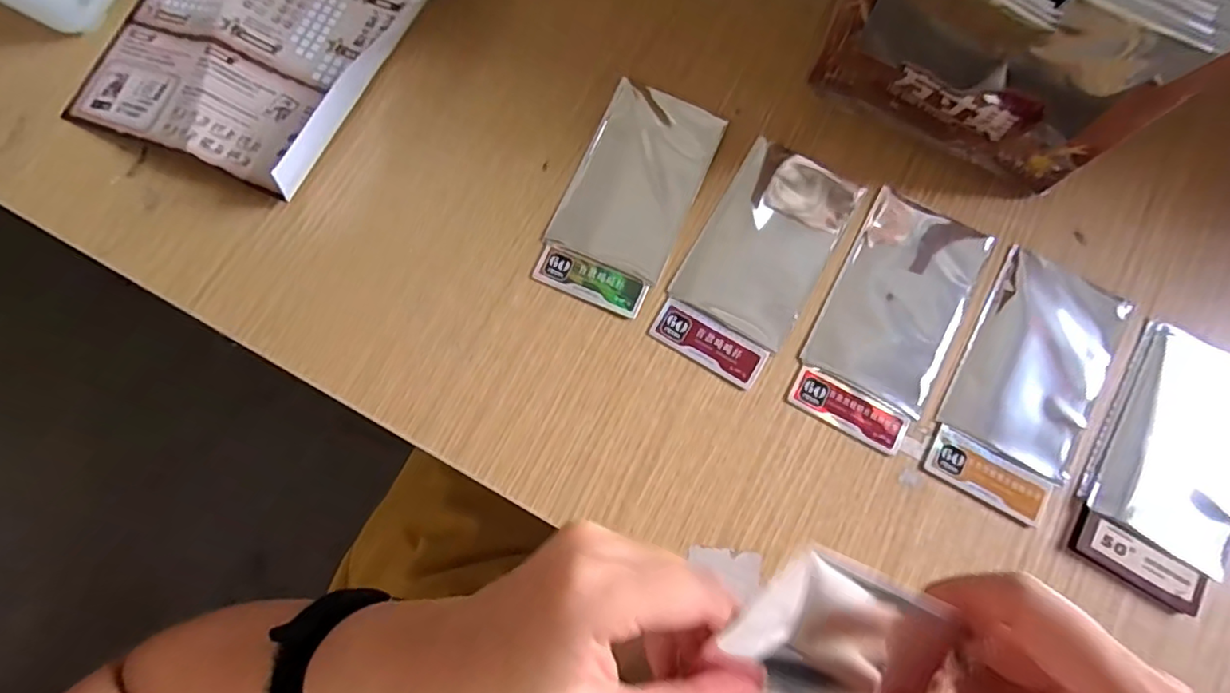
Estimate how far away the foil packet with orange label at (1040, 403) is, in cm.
32.8
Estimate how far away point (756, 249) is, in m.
0.341
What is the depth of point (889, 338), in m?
0.335
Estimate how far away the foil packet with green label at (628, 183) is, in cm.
35.1
